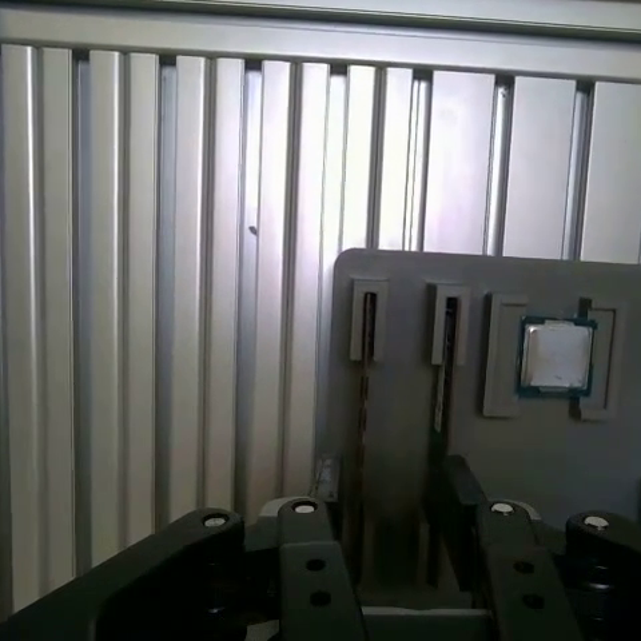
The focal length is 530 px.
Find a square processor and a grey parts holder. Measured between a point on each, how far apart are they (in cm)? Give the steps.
Square processor: at (556, 366), depth ≈ 24.6 cm
Grey parts holder: at (564, 454), depth ≈ 26.3 cm
Offset across the image ≈ 4.7 cm
Depth offset = 26.3 − 24.6 = 1.7 cm
Distance = √(offset across the image² + depth offset²) = √(4.7² + 1.7²) = 5.0 cm
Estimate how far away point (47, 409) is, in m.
0.261
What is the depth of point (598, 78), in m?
0.251
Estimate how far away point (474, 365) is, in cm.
25.4
